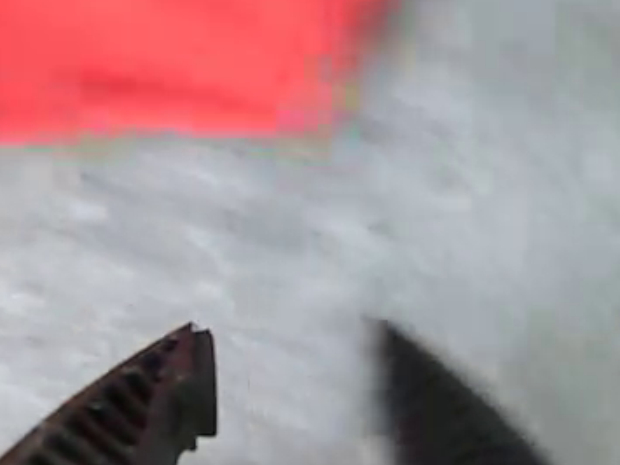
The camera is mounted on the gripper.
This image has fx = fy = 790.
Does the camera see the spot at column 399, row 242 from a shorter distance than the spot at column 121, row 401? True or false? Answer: False
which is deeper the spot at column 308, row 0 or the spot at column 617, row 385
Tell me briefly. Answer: Probably the spot at column 617, row 385.
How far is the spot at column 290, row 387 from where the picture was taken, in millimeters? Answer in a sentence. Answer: I'd estimate 232 mm.
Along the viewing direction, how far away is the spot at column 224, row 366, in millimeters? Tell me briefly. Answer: About 229 mm.
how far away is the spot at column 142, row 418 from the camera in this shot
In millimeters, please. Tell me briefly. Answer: Around 109 mm.
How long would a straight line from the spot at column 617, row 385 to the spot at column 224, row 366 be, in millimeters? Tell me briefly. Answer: approx 112 mm
